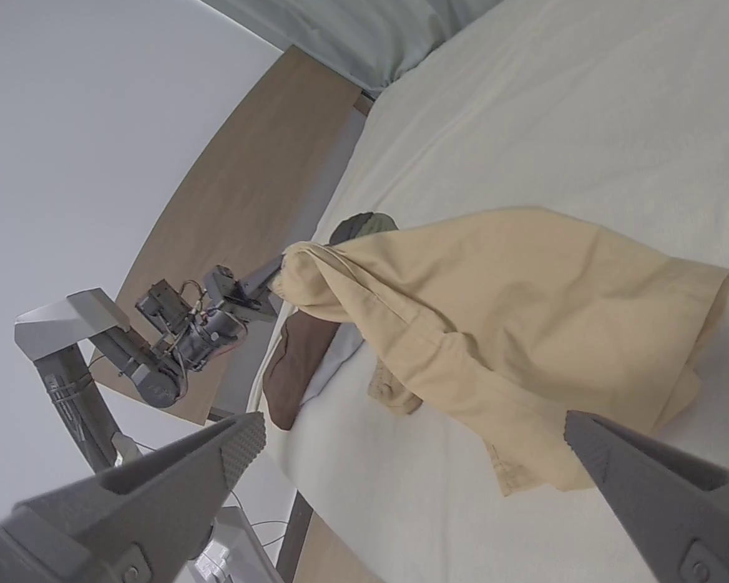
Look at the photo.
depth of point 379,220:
68 cm
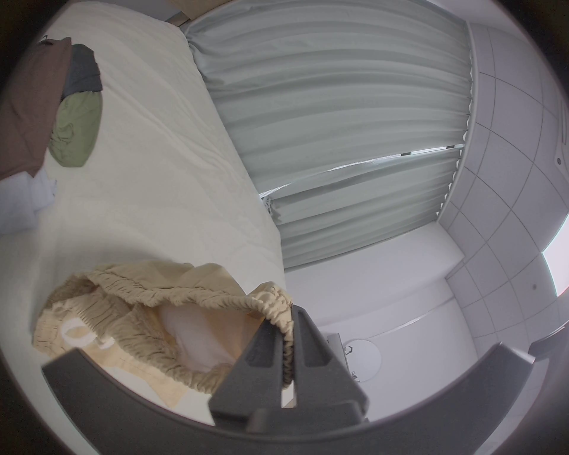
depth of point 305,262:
216 cm
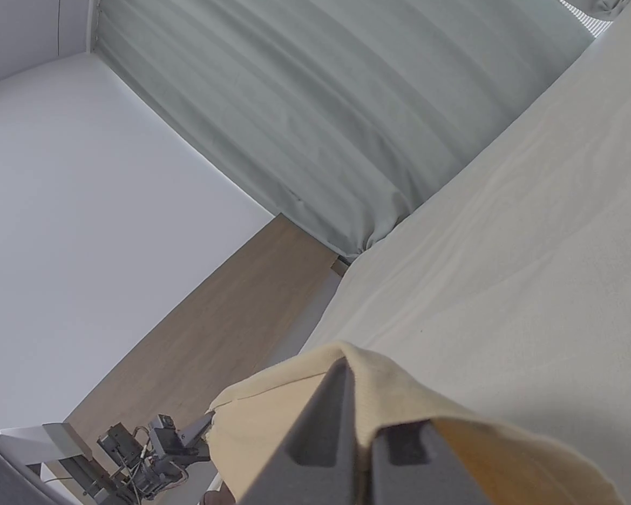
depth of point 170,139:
155 cm
